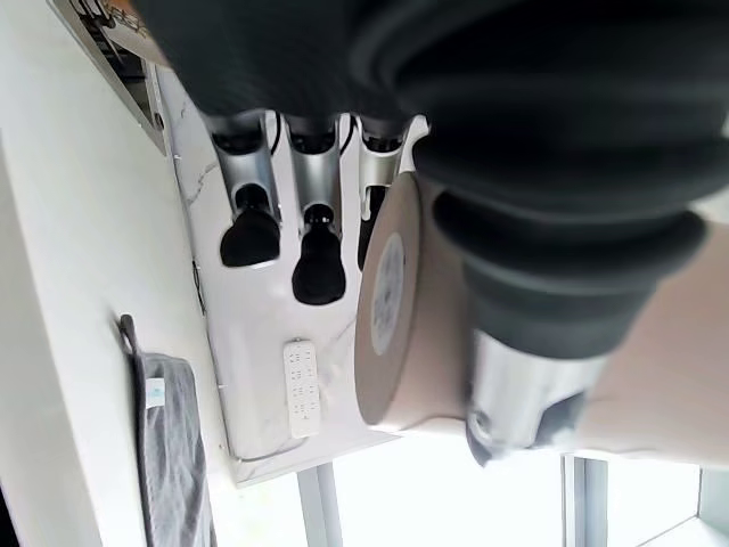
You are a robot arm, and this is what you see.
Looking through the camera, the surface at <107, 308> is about 0.259 m away.
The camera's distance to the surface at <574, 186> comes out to 0.051 m.
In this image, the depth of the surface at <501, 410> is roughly 0.083 m.
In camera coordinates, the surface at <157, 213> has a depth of 0.468 m.
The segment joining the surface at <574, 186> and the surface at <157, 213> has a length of 0.527 m.
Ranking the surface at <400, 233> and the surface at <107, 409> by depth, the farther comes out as the surface at <107, 409>.
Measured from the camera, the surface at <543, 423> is 0.081 m away.
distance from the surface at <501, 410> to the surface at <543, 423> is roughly 0.010 m
